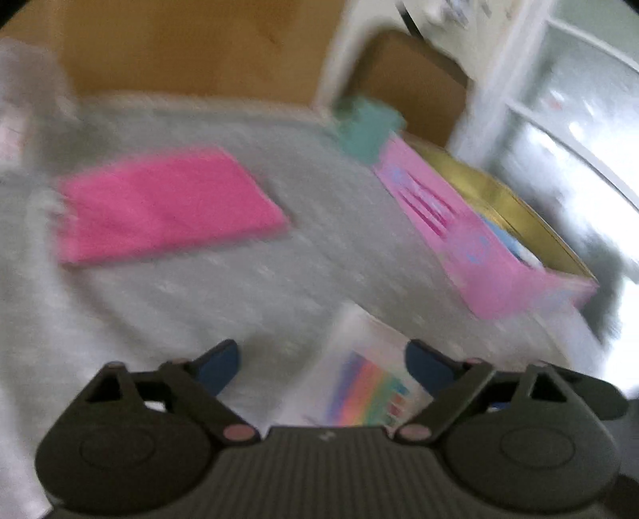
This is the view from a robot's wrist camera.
Relative to the camera, is the point at (379, 380) farther off than the point at (289, 192)? no
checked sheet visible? no
Where in the image do you see the folded pink towel, and how far from the camera (in centimetres)? Don't guess: give missing if it isn't shown. (159, 204), 18.6 cm
Where in the image do you see a pink tin, and how far from the camera (in centimetres)? Don't guess: give missing if it isn't shown. (479, 239), 24.8 cm
Please tell me the depth of the point at (177, 294) as seen from the camera. Measure in centimetres. 16.1
